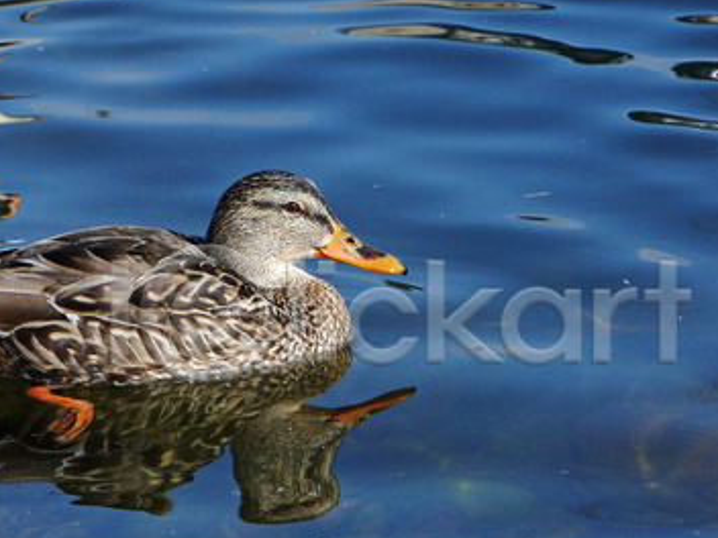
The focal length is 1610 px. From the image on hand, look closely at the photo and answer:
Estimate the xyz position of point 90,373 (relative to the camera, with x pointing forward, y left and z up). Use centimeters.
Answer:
(751, 125, -49)

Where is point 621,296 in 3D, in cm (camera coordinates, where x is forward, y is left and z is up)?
(774, -127, -13)

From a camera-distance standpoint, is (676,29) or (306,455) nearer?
(306,455)

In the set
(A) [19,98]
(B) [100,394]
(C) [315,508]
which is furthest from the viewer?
(A) [19,98]

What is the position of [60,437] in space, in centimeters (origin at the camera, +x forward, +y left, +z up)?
(689, 128, -72)

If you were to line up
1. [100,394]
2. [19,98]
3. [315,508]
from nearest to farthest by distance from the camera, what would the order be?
[315,508] < [100,394] < [19,98]

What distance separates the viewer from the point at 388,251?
836 centimetres

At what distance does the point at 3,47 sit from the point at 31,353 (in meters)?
4.24

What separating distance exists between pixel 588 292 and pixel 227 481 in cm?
227

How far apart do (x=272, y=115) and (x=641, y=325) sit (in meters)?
3.39

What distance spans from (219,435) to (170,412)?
0.37m

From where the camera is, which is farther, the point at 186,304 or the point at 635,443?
the point at 186,304

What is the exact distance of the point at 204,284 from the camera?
779 cm

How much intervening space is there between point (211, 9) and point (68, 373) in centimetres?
518

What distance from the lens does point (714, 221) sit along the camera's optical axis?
8492 mm

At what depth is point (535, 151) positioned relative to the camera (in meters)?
9.38

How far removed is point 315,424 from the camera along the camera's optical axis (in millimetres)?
7033

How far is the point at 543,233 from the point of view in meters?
8.39

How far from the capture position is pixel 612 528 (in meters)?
5.83

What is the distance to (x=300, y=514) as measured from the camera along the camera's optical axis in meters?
6.11

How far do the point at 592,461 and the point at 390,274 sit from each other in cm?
223

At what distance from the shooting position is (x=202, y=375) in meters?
7.66

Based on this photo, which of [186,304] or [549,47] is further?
[549,47]
